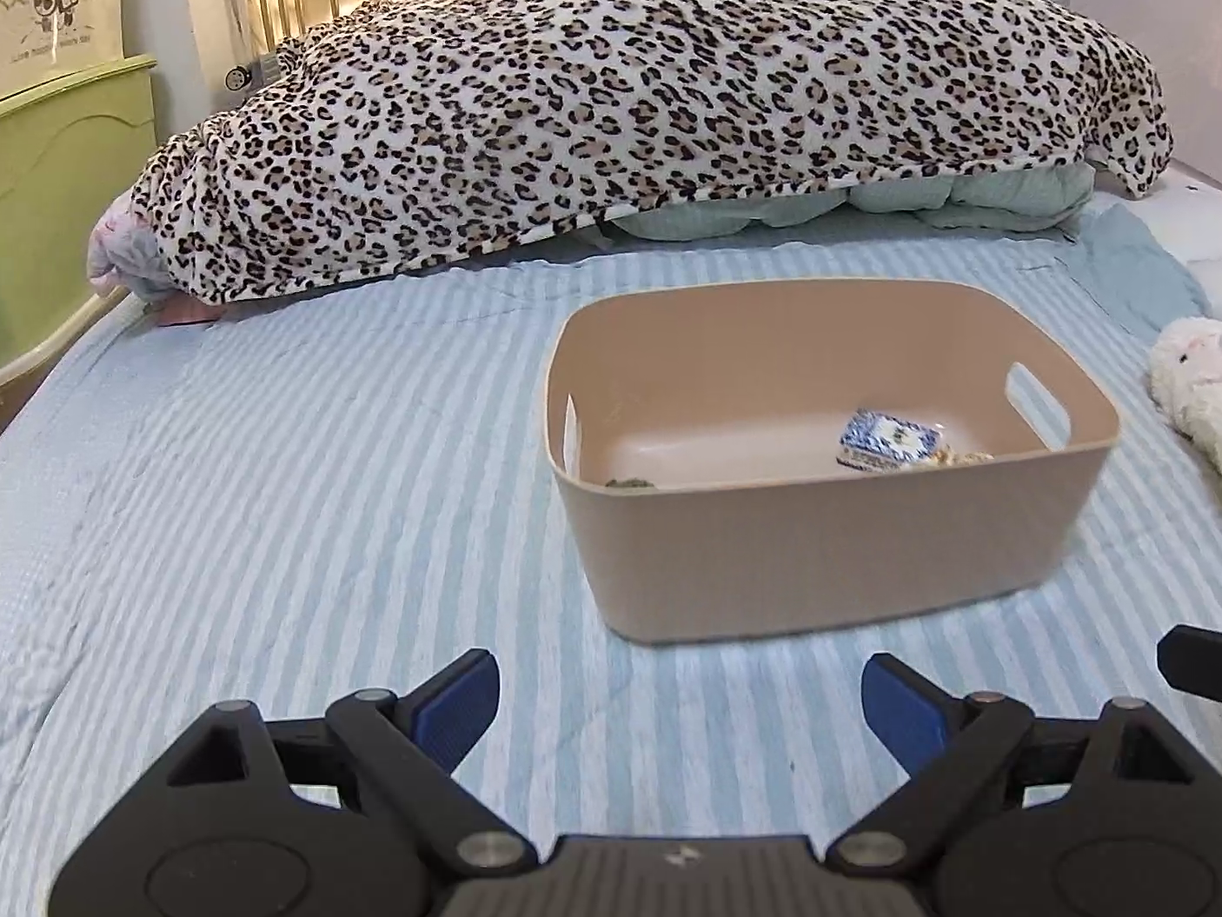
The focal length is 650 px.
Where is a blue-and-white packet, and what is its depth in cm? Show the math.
Location: (891, 441)
Edge pixels: (842, 435), (934, 454)
Size in the image = √((934 − 842)² + (454 − 435)²) = 94 px
True size ≈ 6.5 cm
Depth = focal length × true size / size in the image = 650 × 6.5 / 94 = 44.9 cm
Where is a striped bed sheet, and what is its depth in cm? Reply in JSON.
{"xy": [291, 503], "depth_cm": 41.7}
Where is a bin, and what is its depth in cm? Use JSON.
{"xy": [834, 547], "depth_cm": 28.4}
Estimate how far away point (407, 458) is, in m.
0.452
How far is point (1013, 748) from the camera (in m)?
0.078
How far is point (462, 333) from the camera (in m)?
0.597
